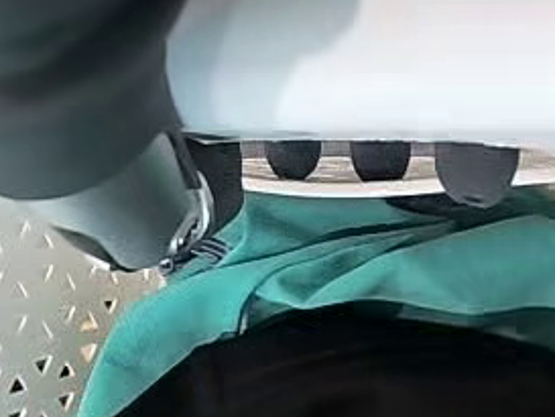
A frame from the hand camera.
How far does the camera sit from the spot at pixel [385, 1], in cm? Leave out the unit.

6.8

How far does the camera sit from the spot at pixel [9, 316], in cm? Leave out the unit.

19.3

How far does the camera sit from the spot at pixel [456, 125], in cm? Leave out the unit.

7.3

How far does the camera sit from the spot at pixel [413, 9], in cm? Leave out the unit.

6.7

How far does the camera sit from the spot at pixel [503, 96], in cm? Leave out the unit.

6.6

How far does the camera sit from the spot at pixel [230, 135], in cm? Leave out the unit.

9.3

